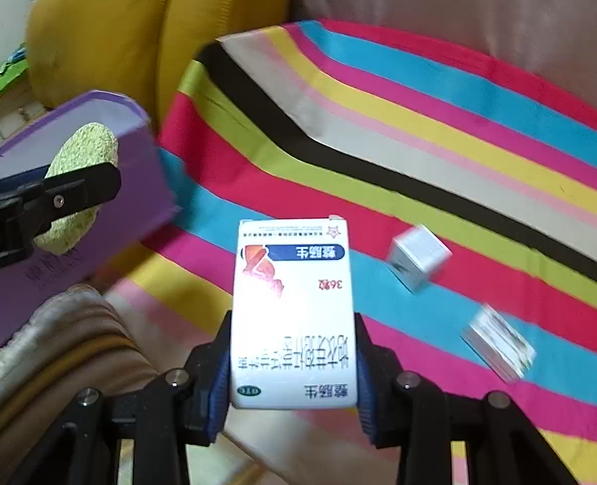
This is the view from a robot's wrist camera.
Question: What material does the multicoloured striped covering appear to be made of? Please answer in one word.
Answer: Fabric

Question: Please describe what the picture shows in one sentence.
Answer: A dark gripper holds a white carton with printed Chinese text above a multicoloured striped cloth on which two small boxes lie, with a purple container and part of another gripper holding a pale green object at the left.

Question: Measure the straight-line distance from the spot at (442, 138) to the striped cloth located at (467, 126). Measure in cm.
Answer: 5.5

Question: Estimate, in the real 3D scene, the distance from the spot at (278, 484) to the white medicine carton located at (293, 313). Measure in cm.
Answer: 15.4

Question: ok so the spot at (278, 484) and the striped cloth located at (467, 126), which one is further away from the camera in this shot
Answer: striped cloth located at (467, 126)

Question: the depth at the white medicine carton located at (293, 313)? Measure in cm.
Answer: 9.7

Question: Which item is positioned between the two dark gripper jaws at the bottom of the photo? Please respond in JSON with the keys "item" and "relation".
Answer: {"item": "white carton with printed Chinese text", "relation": "between the gripper jaws"}

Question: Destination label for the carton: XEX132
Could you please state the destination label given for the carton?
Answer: The destination label for the carton is XEX132.

